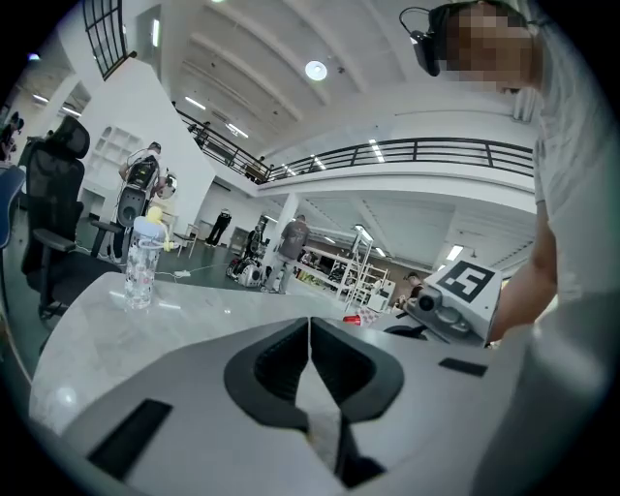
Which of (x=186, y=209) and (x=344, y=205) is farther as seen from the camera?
(x=344, y=205)

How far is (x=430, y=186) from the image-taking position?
157.2 cm

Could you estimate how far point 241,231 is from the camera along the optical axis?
585.8 cm

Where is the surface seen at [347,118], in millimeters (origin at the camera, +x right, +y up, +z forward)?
(1178, 3887, 3539)

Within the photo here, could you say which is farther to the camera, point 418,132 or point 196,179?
point 196,179

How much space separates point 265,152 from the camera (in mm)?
6380

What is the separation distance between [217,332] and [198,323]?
2.39 inches

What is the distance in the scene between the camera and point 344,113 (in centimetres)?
364.1

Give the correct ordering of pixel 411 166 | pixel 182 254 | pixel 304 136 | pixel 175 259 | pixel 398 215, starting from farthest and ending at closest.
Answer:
pixel 304 136 > pixel 398 215 > pixel 182 254 > pixel 175 259 > pixel 411 166

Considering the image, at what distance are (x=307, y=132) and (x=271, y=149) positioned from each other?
2260 mm

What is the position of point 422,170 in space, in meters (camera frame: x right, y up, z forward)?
(1.598, 1.067, 1.602)

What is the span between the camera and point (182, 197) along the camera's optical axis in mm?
2596

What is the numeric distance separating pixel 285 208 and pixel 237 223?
3.143 metres

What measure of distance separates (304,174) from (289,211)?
979mm

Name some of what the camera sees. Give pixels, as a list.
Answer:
- clear bottle (143, 261)

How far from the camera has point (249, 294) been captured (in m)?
0.637

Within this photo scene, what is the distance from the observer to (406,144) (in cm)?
217.0

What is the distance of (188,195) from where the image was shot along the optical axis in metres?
2.683
